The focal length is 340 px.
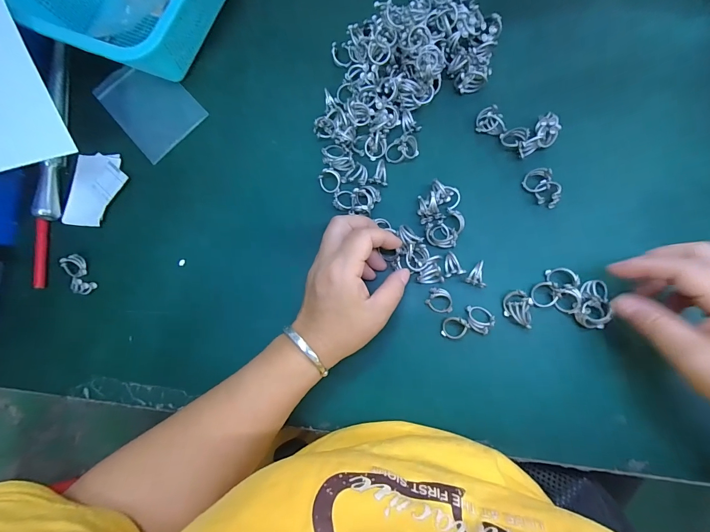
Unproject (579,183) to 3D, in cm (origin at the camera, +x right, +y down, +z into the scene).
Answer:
(20.3, -7.5, 30.3)

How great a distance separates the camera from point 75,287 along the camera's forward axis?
1.099 feet

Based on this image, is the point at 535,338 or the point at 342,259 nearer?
the point at 342,259

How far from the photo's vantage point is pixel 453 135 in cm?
32.6

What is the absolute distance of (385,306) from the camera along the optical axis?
269 millimetres

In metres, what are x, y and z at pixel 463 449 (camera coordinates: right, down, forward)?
(0.079, 0.134, 0.245)

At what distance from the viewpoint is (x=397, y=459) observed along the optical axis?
0.671 ft

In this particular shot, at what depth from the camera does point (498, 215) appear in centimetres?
31.0

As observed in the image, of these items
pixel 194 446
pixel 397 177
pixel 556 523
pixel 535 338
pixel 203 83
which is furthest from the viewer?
pixel 203 83

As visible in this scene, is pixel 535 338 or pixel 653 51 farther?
pixel 653 51

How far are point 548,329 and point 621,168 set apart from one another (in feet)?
0.531

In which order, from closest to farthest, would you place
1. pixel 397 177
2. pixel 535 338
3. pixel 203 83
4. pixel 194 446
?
pixel 194 446 < pixel 535 338 < pixel 397 177 < pixel 203 83

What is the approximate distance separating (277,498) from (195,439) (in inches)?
3.73

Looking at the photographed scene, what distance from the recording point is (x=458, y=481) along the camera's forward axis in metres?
0.196

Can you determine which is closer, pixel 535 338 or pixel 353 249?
pixel 353 249

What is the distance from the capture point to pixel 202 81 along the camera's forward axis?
0.369 metres

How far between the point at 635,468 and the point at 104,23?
0.647 meters

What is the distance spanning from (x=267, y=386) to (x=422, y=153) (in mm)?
249

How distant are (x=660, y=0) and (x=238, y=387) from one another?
1.737 ft

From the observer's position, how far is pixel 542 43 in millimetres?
326

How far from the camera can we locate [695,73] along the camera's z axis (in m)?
0.316

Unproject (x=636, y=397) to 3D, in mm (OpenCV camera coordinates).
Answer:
(230, 107, 273)

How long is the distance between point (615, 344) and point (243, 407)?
0.985 feet
